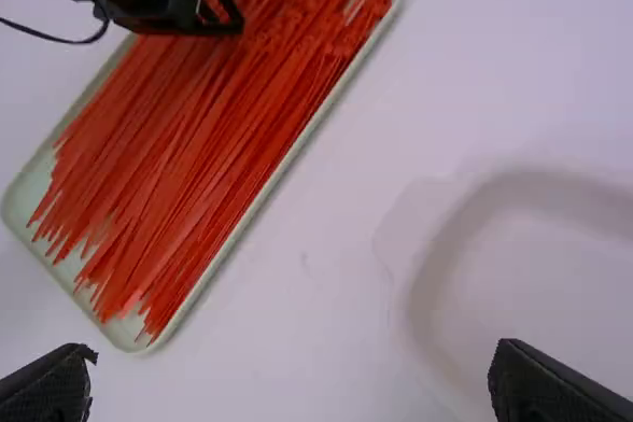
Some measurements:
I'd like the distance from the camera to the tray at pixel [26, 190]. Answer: The estimated depth of the tray at pixel [26, 190] from the camera is 42.4 centimetres.
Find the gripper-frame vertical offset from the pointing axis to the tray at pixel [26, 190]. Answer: For the arm to point straight at the tray at pixel [26, 190], its up/down shift in the tool frame is 9.3 centimetres down.
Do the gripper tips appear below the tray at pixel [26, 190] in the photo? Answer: Yes.
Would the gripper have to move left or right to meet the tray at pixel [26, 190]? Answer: The lateral correction needed for the tray at pixel [26, 190] is to the left.
